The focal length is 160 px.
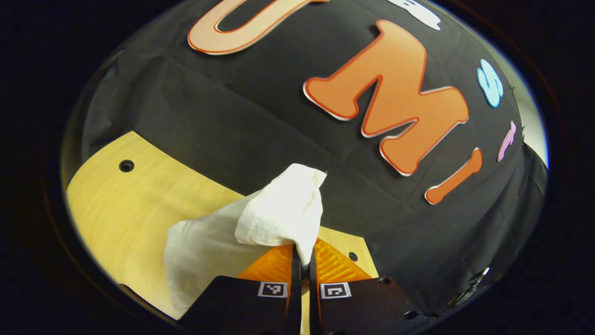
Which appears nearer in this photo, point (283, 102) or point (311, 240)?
point (311, 240)

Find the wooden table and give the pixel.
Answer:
(133, 202)

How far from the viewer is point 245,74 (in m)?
0.25

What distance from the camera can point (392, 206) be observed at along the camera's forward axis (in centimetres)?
46.0

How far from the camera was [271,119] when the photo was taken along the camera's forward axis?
306mm

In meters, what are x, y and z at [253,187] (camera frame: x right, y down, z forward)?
(-0.126, 0.065, 0.442)

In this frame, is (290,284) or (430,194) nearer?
(290,284)

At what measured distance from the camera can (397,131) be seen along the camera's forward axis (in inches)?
11.66

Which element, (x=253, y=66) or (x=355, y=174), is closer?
(x=253, y=66)

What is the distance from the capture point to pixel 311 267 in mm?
87

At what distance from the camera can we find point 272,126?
316mm

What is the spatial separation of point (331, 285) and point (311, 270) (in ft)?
0.08

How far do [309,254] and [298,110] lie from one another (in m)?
0.27

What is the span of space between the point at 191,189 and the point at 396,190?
0.60 meters

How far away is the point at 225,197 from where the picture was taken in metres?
0.45

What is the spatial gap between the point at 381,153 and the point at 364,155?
1.65 inches

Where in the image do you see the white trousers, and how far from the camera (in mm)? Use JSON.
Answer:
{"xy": [279, 211], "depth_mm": 141}

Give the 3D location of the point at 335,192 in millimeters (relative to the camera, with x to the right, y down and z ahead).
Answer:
(103, 76, 426)

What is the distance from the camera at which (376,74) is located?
22.6 centimetres
